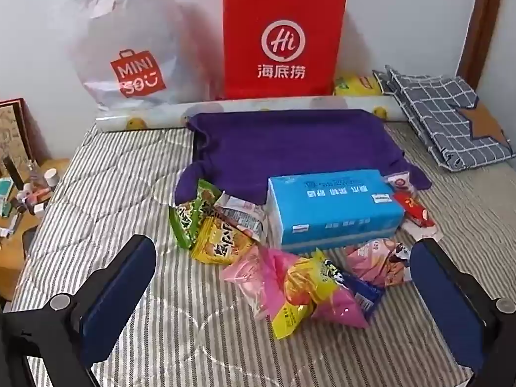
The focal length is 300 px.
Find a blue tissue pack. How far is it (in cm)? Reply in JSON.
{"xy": [322, 211], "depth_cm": 33.8}
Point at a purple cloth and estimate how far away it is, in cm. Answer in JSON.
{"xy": [240, 148], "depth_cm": 51.9}
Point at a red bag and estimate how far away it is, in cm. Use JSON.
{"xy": [281, 26], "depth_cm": 54.5}
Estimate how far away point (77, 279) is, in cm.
28.1
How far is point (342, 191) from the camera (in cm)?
36.5
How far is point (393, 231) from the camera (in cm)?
37.3
